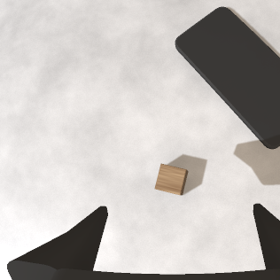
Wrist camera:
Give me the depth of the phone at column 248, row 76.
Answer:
Looks like 28.5 centimetres.
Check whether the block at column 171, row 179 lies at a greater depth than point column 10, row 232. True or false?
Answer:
False
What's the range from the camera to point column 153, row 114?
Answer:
Approximately 30.6 centimetres.
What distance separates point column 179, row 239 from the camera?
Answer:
The depth is 28.0 centimetres.
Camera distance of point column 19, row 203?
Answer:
32.1 centimetres from the camera.
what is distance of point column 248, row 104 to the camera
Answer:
Estimated at 28.0 centimetres.
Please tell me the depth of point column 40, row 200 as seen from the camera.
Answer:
The camera is 31.6 centimetres from point column 40, row 200.
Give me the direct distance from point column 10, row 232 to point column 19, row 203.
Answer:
They're about 3.4 centimetres apart.
